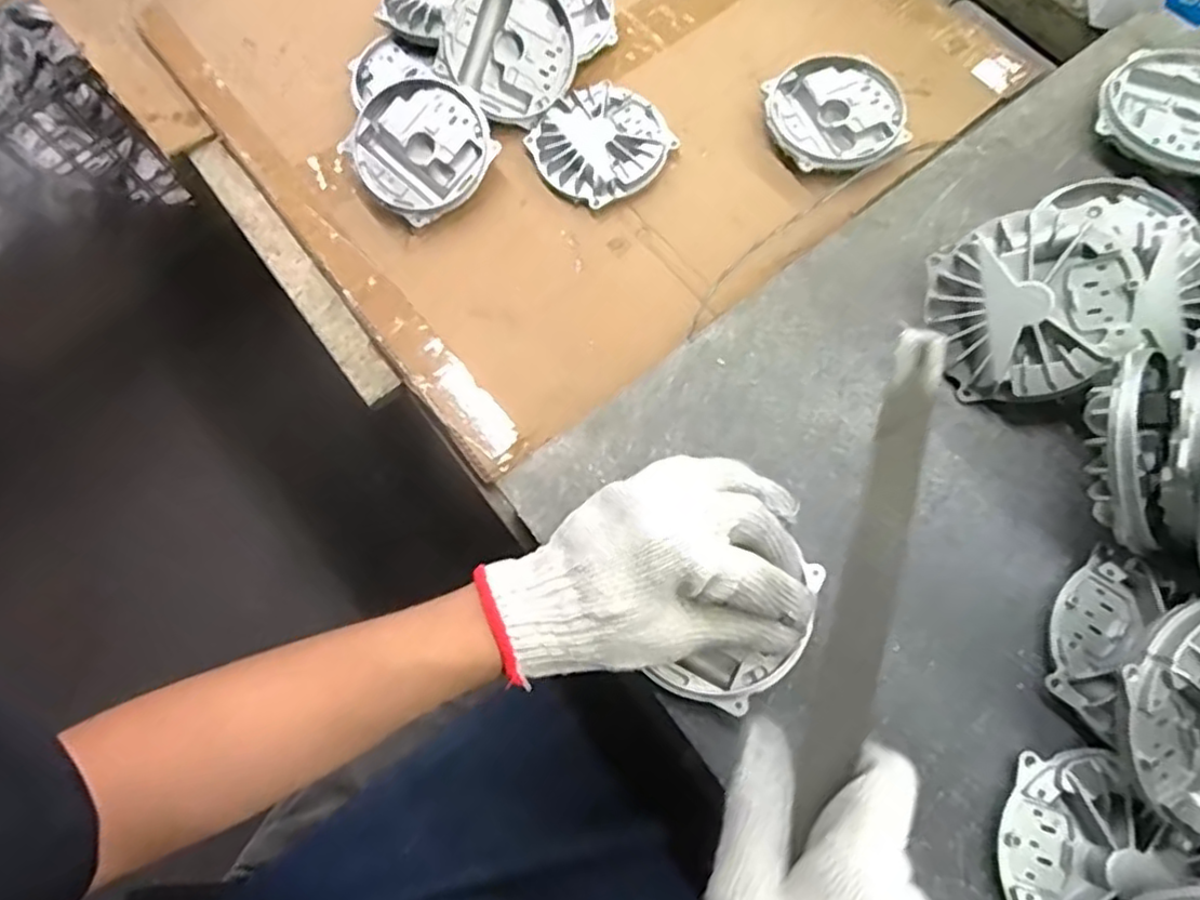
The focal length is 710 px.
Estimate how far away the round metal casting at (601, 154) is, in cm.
58.8
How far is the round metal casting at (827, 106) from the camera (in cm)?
58.7
